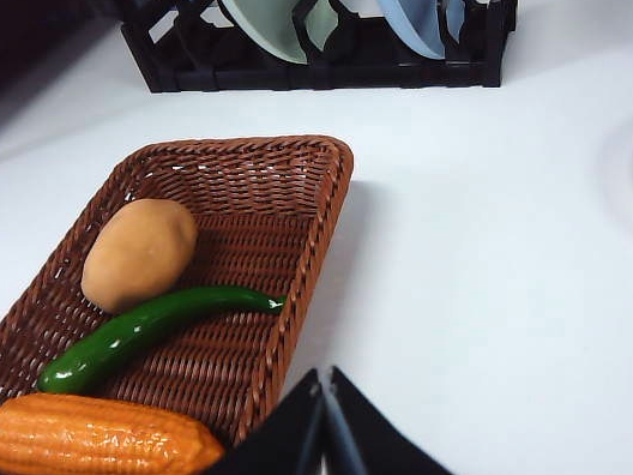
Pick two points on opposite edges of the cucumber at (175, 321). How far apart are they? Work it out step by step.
Real size ≈ 14.0 cm
Endpoints: (38, 378), (253, 290)
Apparent size = √((253 − 38)² + (378 − 290)²) = 232 px
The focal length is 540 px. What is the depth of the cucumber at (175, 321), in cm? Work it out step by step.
Distance = focal length × real size ÷ apparent size = 540 × 14.0 ÷ 232 = 32.6 cm
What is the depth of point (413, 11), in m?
0.486
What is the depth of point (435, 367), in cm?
32.9
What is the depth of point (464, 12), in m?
0.560
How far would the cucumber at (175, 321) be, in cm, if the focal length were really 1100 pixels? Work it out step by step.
Distance = focal length × real size ÷ apparent size = 1100 × 14.0 ÷ 232 = 66.4 cm
